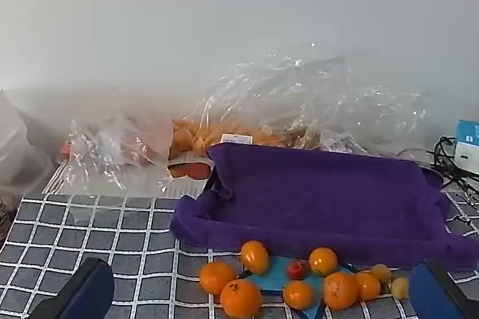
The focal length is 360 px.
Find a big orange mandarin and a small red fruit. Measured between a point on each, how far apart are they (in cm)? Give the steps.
Big orange mandarin: pixel (240, 299), depth ≈ 33.3 cm
Small red fruit: pixel (298, 268), depth ≈ 39.3 cm
Gap in the image plane ≈ 6.4 cm
Depth gap = 39.3 - 33.3 = 6.0 cm
Total distance = sqrt(gap in the image plane^2 + depth gap^2) = sqrt(6.4^2 + 6.0^2) = 8.8 cm
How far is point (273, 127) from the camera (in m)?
0.65
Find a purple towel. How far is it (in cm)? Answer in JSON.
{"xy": [375, 211], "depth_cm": 50.2}
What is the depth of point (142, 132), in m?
0.56
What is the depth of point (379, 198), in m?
0.53
